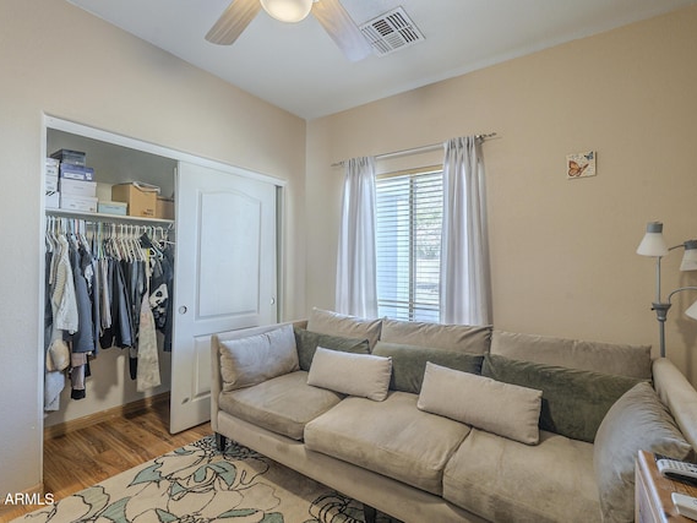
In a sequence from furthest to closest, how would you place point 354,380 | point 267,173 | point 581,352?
1. point 267,173
2. point 354,380
3. point 581,352

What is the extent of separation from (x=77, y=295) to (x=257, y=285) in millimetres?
1325

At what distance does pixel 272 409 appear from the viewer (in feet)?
6.55

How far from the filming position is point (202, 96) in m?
2.74

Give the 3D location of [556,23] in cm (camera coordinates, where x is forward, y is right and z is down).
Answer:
(209, 132, -151)

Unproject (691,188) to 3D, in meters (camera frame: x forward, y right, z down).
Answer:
(1.85, 1.95, -0.42)

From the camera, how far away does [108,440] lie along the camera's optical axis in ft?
8.37

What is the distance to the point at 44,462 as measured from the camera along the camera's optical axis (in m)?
2.26

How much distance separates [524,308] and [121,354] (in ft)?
11.0

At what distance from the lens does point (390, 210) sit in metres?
3.05

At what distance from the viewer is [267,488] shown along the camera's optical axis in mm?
1951

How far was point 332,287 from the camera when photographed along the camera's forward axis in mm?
3393

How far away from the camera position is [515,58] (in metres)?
2.40

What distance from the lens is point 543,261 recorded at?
2294 mm

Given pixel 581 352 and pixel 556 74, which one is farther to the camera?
pixel 556 74

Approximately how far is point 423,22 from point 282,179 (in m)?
1.87

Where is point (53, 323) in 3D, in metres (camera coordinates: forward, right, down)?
(2.26, -1.93, 0.41)

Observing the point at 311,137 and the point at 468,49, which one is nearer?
the point at 468,49

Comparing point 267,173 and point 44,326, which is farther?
point 267,173

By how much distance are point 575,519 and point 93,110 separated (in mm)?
3173

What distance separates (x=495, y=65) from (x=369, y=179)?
1.30 metres

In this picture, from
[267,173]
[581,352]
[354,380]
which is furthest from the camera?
[267,173]

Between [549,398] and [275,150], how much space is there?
3013 mm
